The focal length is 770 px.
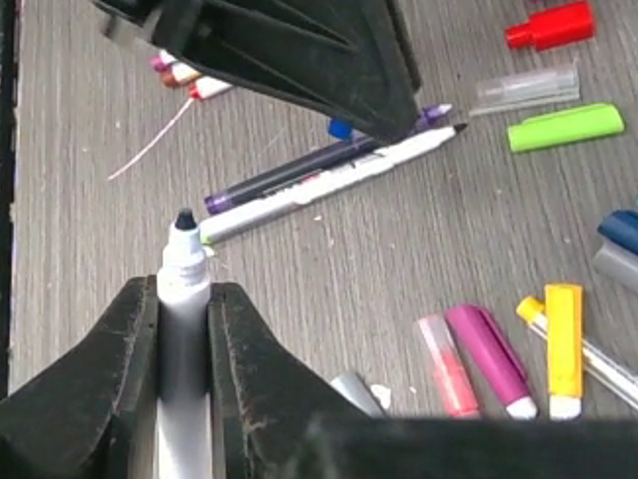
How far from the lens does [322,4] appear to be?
22.1 centimetres

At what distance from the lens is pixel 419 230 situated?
1.119 ft

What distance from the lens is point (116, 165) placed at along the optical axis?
1.306ft

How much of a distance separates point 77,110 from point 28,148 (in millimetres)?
36

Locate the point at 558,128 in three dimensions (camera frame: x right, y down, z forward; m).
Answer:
(0.095, -0.045, 0.325)

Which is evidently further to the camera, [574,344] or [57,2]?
[57,2]

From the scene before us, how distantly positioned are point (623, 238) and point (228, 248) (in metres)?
0.17

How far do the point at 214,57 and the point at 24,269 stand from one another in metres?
0.22

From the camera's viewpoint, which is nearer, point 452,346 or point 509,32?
point 452,346

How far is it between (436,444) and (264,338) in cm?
7.6

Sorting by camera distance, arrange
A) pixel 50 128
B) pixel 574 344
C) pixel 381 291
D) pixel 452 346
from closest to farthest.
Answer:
pixel 574 344 → pixel 452 346 → pixel 381 291 → pixel 50 128

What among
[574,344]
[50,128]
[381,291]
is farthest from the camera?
[50,128]

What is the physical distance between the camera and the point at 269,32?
0.23 m

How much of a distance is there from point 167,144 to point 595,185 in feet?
0.66

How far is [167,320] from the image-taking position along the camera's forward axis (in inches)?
4.98

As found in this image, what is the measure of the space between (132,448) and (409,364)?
262mm

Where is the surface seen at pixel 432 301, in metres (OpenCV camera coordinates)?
(0.046, 0.025, 0.332)

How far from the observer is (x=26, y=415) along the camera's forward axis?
0.08 meters

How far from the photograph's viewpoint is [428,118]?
34.7cm

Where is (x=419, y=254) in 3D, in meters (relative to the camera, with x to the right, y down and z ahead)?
(0.041, 0.006, 0.338)

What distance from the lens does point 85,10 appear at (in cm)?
43.3

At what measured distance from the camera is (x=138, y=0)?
203 mm

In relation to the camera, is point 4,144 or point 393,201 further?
point 4,144
